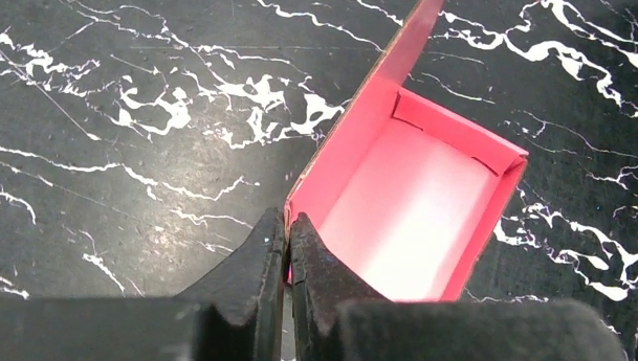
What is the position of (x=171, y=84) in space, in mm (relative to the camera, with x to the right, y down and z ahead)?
(-87, -57, 260)

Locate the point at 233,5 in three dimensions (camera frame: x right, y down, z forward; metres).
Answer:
(-0.054, -0.111, 0.281)

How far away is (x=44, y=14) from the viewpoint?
9.88 inches

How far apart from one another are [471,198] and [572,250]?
0.087 metres

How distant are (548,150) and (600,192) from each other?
0.046 metres

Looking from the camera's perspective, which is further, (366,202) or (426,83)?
(426,83)

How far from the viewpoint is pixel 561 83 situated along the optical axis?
0.328 meters

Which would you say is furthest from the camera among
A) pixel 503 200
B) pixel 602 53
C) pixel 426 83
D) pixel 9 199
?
pixel 602 53

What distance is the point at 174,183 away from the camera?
0.248 m

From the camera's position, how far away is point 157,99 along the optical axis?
256 millimetres

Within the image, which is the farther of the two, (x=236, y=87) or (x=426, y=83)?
(x=426, y=83)

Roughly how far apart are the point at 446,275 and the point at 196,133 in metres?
0.164

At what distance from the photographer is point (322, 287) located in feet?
0.277

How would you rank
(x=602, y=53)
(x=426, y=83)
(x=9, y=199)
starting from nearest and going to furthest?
(x=9, y=199) < (x=426, y=83) < (x=602, y=53)

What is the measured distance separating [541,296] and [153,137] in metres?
0.251

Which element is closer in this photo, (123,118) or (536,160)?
(123,118)

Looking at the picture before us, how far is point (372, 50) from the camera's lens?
29.7 cm

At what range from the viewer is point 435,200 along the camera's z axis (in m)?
0.267

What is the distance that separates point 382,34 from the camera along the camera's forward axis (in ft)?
0.990

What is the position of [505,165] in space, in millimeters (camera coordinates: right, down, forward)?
(107, -9, 265)

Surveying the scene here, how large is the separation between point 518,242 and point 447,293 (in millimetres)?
67

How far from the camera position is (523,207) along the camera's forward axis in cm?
29.8

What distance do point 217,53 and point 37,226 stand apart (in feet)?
0.455
